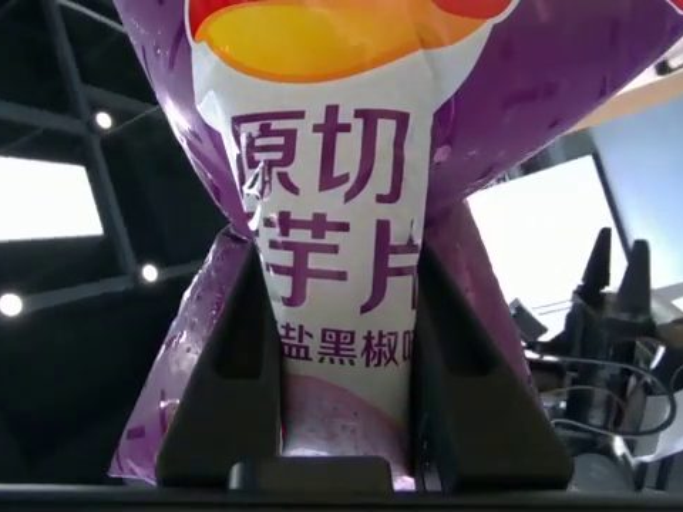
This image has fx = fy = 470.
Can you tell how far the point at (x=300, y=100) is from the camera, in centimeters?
Estimated at 7.6 centimeters.
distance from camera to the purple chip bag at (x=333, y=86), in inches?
I'd estimate 3.0 inches.
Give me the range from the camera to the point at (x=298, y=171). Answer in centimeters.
7.8 centimeters.
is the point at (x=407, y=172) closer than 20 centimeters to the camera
yes
